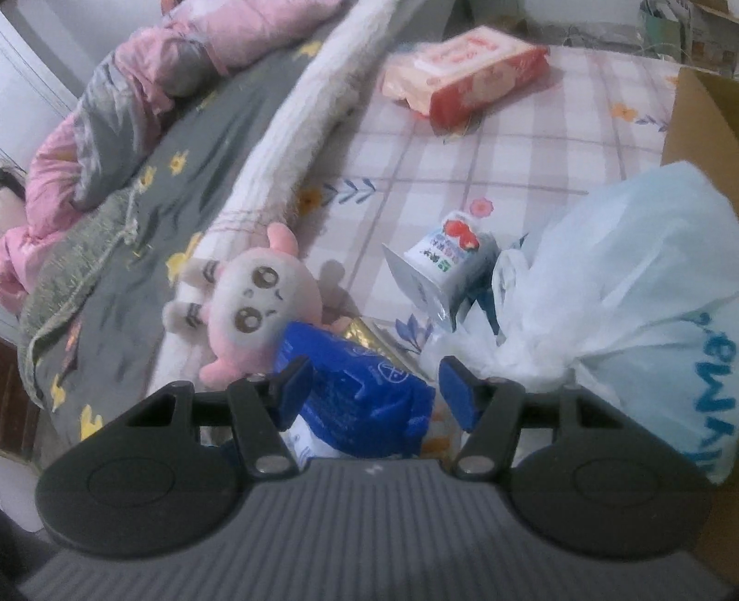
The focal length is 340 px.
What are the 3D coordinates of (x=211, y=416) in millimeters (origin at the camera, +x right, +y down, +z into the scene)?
(-42, 34, 77)

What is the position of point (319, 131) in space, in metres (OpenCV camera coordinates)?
(-0.065, -0.170, 0.360)

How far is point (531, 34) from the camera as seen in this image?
1.189 m

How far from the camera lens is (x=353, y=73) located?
16.51 inches

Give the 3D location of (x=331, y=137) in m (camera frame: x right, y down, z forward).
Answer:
(-0.056, -0.180, 0.404)

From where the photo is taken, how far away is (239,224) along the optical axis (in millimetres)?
299

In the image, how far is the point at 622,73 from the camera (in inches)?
12.20

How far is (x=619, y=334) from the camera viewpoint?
10.6 centimetres

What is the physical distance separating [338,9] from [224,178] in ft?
1.953

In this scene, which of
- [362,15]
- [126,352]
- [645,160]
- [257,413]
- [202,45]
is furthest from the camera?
[202,45]

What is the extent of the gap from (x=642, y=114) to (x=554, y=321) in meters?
0.337

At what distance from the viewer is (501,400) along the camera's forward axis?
8.0cm

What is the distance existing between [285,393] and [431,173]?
0.290 m

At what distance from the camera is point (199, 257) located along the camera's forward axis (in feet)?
0.971

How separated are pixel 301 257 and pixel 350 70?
11.36 inches

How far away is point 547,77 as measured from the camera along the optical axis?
34.7 cm

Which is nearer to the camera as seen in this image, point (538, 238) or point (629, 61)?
point (538, 238)

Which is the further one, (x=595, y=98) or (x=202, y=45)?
(x=202, y=45)

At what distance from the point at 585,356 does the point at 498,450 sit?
0.250 ft

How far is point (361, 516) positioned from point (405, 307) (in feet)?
0.756

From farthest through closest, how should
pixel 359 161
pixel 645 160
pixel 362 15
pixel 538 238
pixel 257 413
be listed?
pixel 362 15 → pixel 359 161 → pixel 645 160 → pixel 538 238 → pixel 257 413

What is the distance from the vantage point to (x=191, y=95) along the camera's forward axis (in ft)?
2.471
